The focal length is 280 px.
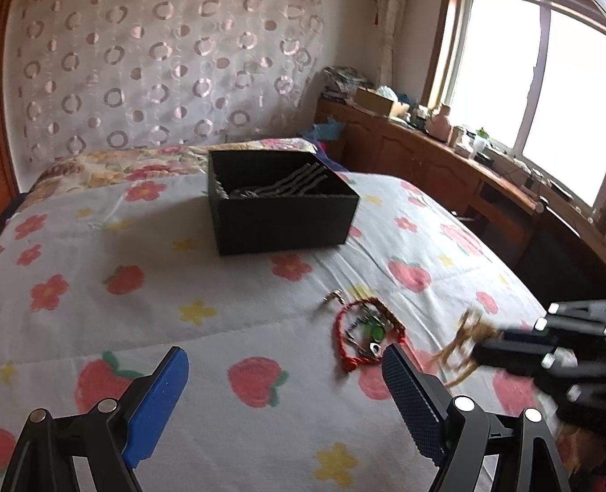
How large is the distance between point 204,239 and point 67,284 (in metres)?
0.137

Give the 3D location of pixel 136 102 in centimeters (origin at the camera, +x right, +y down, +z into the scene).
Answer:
(-110.9, -103.2, 144.6)

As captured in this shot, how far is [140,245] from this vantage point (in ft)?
0.738

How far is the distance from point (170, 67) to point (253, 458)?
207.2 cm

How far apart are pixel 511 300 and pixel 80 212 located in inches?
21.47

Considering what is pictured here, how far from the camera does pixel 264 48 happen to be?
63.94 inches

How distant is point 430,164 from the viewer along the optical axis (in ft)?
4.458

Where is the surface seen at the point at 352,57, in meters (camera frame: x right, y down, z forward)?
(0.454, -1.650, 1.945)

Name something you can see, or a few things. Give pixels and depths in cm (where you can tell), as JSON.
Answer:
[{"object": "red cord bracelet", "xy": [353, 333]}, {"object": "bed", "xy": [241, 440], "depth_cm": 11.7}, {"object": "pearl strand", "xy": [462, 342]}, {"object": "black box", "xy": [281, 203], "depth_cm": 22.0}]

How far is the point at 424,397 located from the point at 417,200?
0.421m

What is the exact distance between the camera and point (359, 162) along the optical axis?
185.3cm

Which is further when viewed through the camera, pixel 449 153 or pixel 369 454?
pixel 449 153

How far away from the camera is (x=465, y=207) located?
121.8 centimetres

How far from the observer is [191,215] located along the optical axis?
278 mm

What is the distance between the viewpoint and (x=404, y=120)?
163.0 cm

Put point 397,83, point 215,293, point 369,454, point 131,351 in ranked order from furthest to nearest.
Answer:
point 397,83
point 215,293
point 131,351
point 369,454

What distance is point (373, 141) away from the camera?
1699 millimetres

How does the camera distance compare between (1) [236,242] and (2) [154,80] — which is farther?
(2) [154,80]
